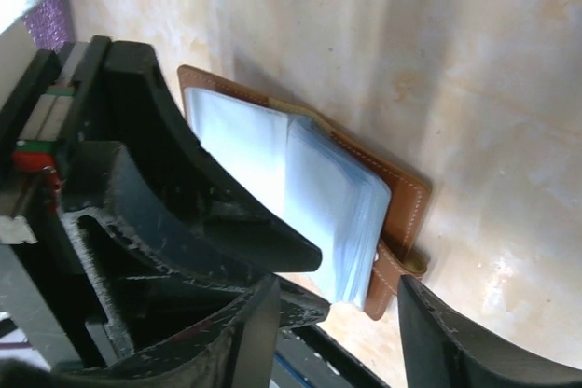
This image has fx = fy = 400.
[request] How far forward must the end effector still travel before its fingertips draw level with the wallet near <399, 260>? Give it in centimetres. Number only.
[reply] 3.6
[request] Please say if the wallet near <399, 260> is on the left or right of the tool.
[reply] right
